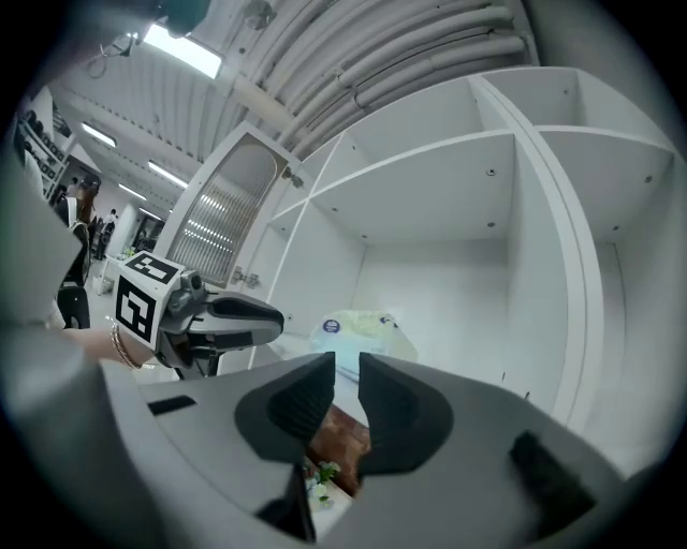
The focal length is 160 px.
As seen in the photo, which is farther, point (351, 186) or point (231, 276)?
point (231, 276)

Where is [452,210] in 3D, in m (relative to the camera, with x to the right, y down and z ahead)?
(0.202, -0.120, 0.264)

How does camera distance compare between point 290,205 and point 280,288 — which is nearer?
point 280,288

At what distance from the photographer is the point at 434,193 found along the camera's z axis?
0.803 ft

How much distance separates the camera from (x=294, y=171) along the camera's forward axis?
2.034 feet

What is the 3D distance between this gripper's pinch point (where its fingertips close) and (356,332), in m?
0.11

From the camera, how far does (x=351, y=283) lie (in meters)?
0.48

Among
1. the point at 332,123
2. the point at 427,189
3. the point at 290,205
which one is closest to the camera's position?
the point at 427,189

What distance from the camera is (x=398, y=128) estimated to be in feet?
1.25

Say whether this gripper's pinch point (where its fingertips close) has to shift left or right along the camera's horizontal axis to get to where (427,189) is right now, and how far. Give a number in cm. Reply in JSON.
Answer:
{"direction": "right", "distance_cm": 14.6}

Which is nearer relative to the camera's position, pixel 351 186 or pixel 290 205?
pixel 351 186

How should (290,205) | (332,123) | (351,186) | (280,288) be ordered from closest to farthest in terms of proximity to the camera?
(351,186)
(280,288)
(290,205)
(332,123)

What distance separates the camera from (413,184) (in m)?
0.24

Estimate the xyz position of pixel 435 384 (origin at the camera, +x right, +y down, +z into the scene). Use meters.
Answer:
(0.042, 0.052, 0.062)

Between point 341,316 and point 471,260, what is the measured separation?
1.015 feet

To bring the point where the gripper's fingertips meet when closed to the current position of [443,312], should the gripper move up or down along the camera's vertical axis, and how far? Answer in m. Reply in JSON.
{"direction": "down", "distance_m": 0.032}

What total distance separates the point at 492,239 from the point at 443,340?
247mm

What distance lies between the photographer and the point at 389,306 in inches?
16.05

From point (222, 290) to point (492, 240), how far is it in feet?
2.49

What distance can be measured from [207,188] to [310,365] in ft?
2.09

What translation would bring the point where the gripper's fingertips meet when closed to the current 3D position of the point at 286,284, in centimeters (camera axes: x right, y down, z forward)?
(-12.0, -2.9, 22.5)

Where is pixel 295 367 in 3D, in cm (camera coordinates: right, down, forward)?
(-2.8, 5.2, 8.1)

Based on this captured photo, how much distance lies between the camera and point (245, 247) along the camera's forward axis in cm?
50.8

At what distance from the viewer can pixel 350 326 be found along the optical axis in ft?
0.71

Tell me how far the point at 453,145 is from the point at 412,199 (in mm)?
127

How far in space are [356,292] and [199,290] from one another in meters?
0.40

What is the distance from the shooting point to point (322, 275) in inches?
15.83
